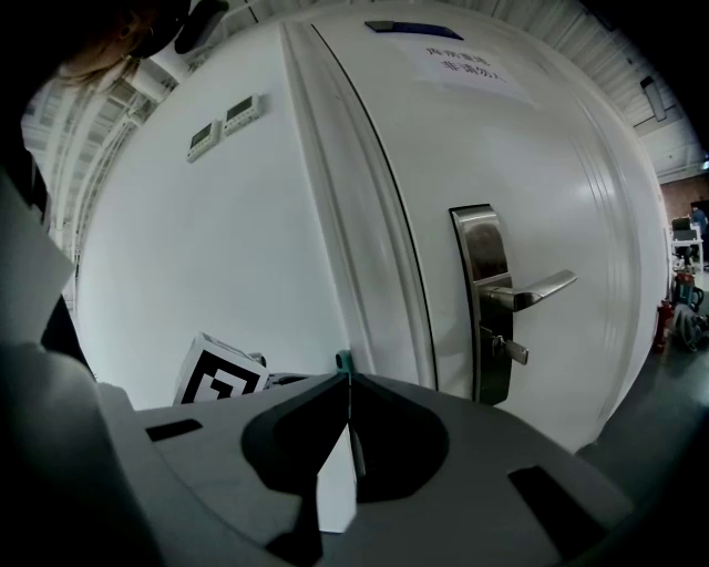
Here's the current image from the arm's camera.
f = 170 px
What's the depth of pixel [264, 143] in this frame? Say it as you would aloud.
Two hundred seventeen millimetres

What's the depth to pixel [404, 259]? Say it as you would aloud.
Two hundred ten millimetres

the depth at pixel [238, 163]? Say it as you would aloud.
Two hundred twenty-three millimetres

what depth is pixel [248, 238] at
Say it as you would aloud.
Two hundred twenty-nine millimetres

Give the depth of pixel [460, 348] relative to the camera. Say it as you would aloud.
Two hundred fifteen millimetres

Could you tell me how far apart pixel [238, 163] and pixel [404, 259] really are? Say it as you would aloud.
Three hundred twenty-six millimetres

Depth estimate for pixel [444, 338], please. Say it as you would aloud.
Two hundred sixteen millimetres

